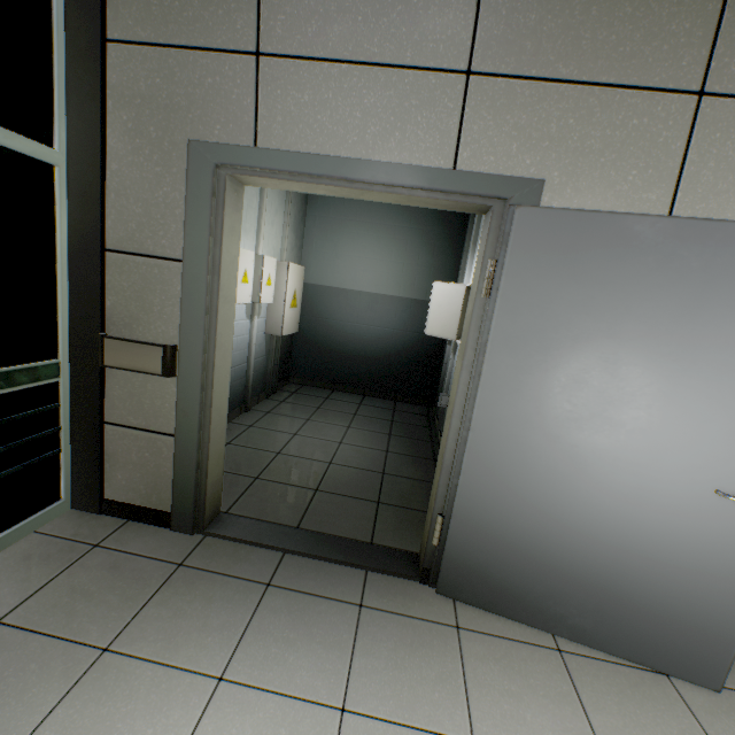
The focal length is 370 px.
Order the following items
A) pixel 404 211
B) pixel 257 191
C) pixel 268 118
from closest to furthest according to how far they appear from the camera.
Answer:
1. pixel 268 118
2. pixel 257 191
3. pixel 404 211

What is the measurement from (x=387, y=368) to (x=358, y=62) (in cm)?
430

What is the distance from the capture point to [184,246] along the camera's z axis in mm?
1922

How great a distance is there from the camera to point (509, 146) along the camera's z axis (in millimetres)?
1688

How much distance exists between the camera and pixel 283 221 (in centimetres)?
463

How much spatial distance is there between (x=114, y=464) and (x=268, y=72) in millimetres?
2325

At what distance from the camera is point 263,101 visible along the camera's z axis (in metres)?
1.78

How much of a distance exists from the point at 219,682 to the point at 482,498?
1371mm

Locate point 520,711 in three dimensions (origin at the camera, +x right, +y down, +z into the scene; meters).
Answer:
(0.63, 1.41, 1.51)

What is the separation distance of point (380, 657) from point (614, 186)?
7.79ft

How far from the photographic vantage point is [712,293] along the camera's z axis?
1.48 meters

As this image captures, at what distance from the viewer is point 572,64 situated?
160 centimetres

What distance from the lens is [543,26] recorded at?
1592mm

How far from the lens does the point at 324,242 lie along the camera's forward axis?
552cm

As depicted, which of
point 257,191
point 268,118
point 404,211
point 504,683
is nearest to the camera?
point 504,683

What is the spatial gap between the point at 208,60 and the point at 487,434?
227 cm

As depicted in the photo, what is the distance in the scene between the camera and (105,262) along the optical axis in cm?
202

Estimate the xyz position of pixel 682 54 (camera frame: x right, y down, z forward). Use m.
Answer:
(1.33, -1.32, 1.55)

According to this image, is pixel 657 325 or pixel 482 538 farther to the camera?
pixel 482 538

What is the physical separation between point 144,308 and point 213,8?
149 cm

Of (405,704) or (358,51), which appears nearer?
(405,704)

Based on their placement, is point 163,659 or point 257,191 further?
point 257,191

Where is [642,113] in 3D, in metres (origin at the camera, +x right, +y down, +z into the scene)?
(1.20, -1.11, 1.60)
